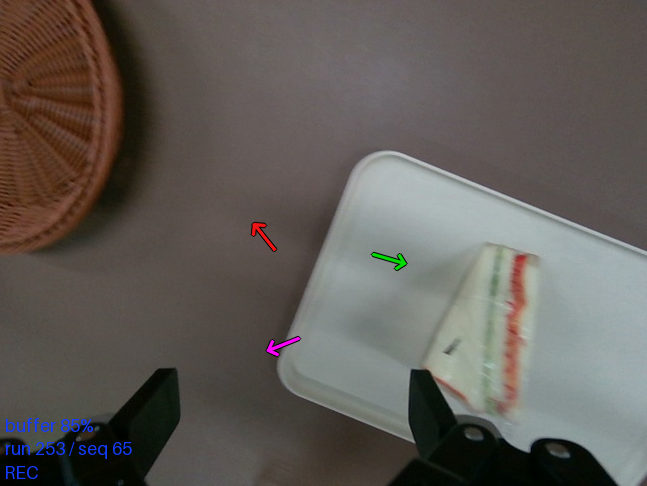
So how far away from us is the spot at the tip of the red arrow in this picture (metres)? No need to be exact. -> 0.38 m, roughly.
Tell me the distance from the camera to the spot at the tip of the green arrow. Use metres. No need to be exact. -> Somewhere near 0.37 m.
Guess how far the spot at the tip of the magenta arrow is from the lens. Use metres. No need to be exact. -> That's 0.42 m.
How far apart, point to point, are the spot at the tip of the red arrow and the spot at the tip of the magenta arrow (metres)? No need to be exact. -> 0.14 m
